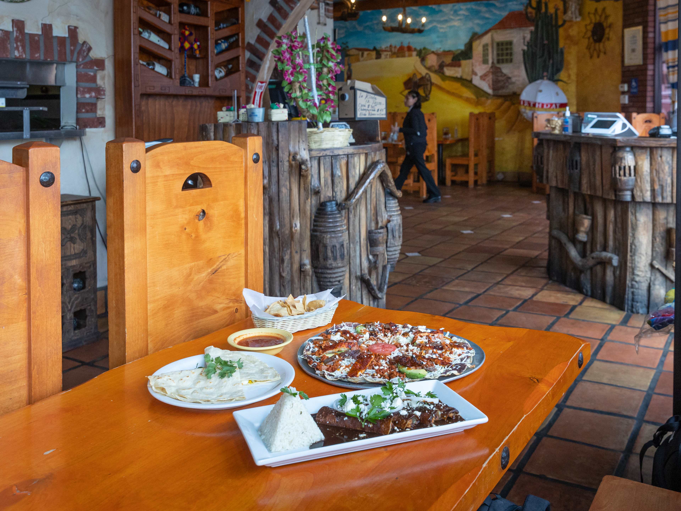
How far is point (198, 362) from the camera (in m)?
1.13
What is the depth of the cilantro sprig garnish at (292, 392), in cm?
96.4
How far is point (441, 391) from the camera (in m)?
0.95
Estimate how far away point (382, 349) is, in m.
1.27
